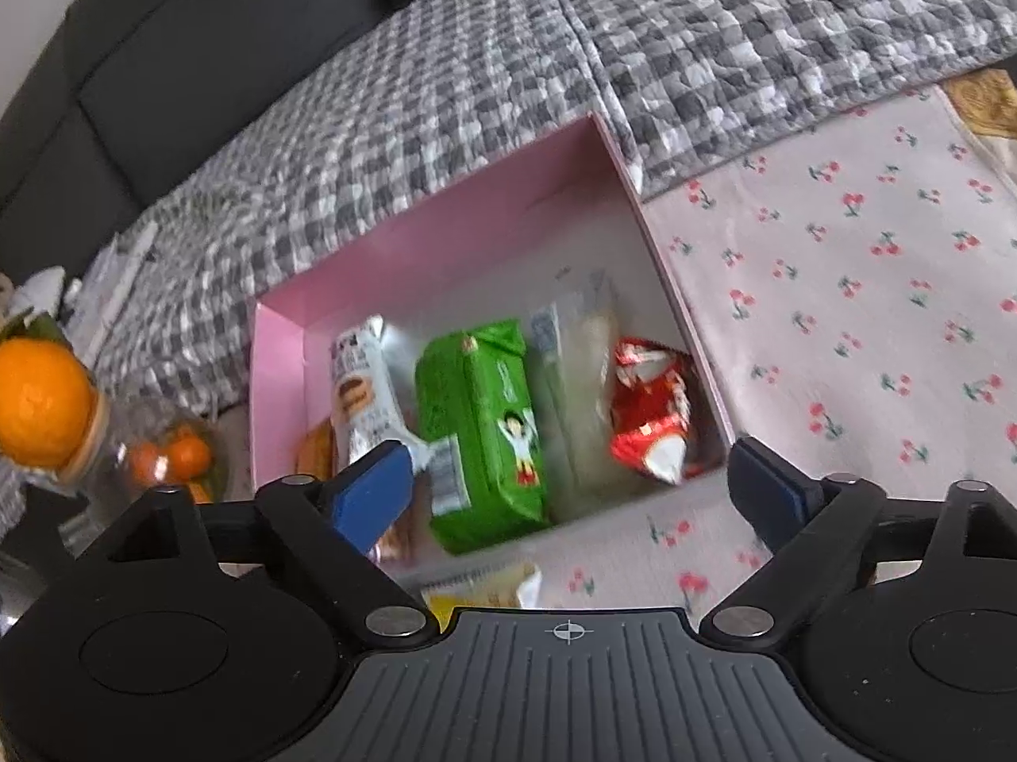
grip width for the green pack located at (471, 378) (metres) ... 0.048
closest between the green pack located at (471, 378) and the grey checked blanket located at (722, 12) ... green pack
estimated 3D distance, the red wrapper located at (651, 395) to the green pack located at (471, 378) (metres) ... 0.082
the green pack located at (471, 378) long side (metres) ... 0.097
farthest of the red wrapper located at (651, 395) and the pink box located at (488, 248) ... pink box
